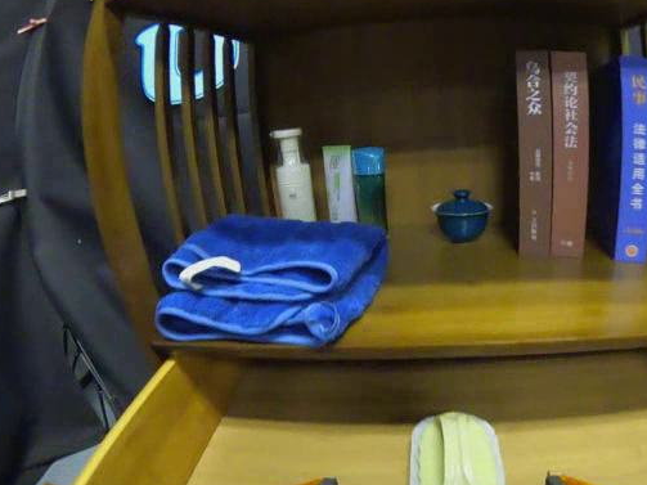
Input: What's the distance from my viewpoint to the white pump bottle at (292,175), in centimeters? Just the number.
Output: 52.2
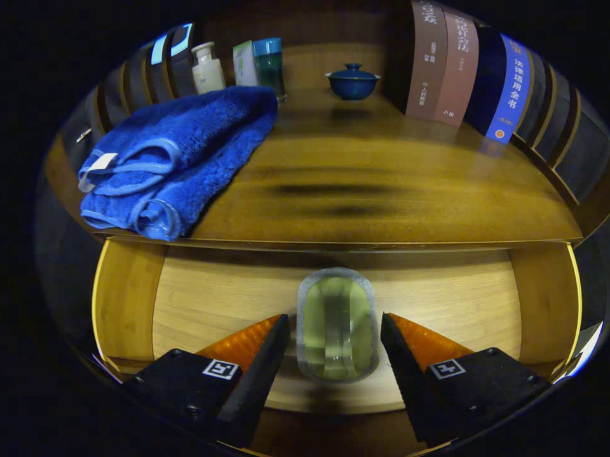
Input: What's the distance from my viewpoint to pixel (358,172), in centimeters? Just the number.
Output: 12.9
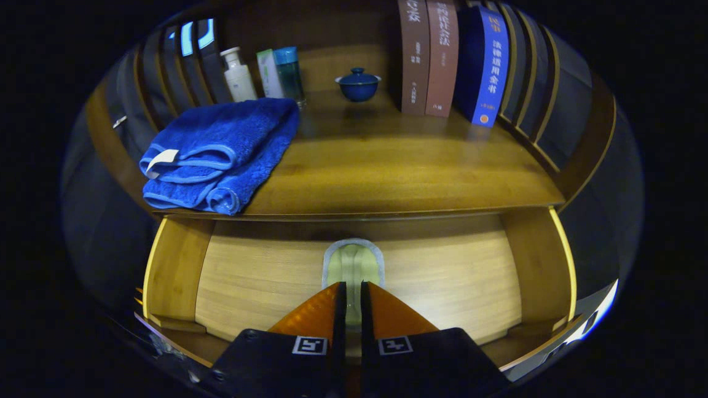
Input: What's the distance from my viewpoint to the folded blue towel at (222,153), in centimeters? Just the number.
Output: 14.7
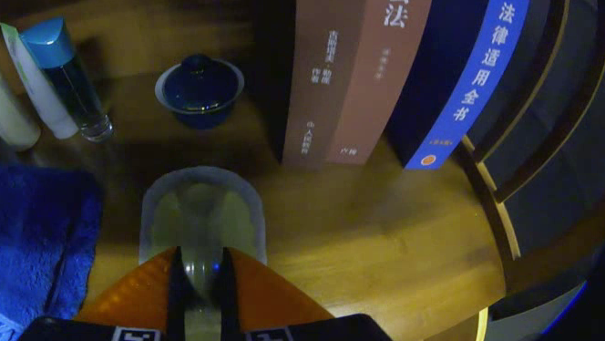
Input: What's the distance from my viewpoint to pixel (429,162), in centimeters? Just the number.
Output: 25.1
